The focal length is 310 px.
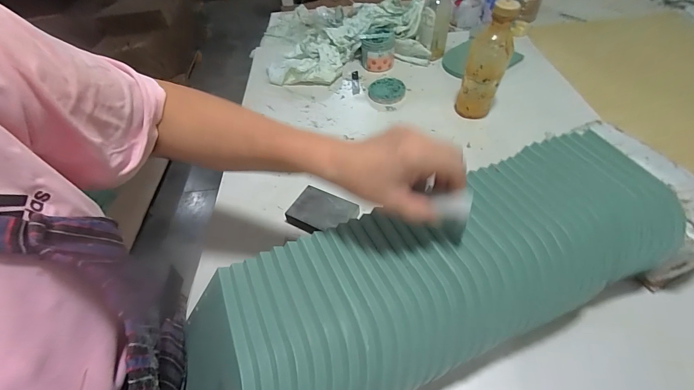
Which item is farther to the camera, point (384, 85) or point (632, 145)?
point (384, 85)

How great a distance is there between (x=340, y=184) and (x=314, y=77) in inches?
20.93

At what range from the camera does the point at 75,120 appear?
22.8 cm

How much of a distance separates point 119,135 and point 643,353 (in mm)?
602

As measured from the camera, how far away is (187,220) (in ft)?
5.73

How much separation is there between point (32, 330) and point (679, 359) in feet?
1.98

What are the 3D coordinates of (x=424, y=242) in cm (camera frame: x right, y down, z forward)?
(8.4, 5.1, 33.5)

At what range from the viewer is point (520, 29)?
821mm

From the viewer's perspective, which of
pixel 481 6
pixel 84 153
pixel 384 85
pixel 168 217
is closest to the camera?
pixel 84 153

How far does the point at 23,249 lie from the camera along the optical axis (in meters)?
0.18

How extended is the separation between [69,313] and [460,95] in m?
0.65

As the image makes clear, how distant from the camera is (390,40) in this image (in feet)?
2.41

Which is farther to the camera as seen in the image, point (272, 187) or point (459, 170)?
point (272, 187)

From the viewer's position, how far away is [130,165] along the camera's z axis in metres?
0.29

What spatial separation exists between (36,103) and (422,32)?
750mm

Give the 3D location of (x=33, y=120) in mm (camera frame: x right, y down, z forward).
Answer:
(-215, -51, 213)

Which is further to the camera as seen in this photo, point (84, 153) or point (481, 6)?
point (481, 6)

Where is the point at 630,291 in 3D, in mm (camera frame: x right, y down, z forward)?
(376, 129, 409)

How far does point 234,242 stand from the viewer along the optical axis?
51.4 cm

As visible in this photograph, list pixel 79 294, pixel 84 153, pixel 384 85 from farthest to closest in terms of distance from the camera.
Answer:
pixel 384 85 > pixel 84 153 > pixel 79 294

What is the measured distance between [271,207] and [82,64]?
33.2 cm

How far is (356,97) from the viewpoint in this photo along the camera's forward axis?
732 millimetres

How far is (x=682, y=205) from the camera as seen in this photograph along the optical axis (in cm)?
36.9
